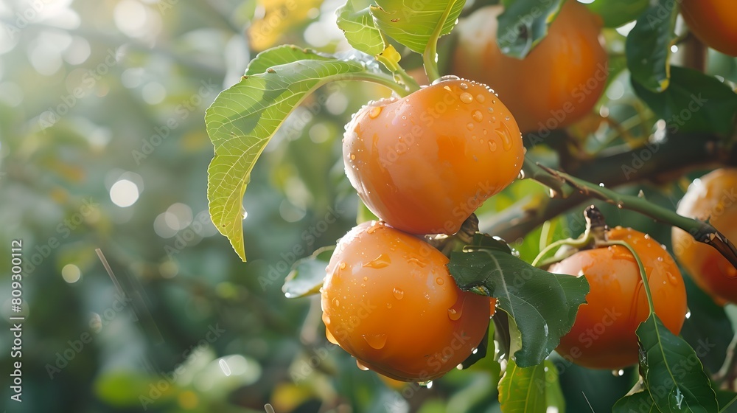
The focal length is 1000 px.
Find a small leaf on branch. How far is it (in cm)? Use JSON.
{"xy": [522, 296], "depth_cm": 38.3}
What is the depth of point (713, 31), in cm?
46.4
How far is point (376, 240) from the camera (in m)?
0.392
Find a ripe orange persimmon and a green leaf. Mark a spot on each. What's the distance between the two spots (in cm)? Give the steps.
Ripe orange persimmon: at (432, 155), depth ≈ 37.8 cm
Green leaf: at (258, 124), depth ≈ 40.0 cm
Offset in the image plane ≈ 7.0 cm
Depth offset = 40.0 − 37.8 = 2.2 cm
Total distance = √(offset in the image plane² + depth offset²) = √(7.0² + 2.2²) = 7.3 cm
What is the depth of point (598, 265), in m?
0.419
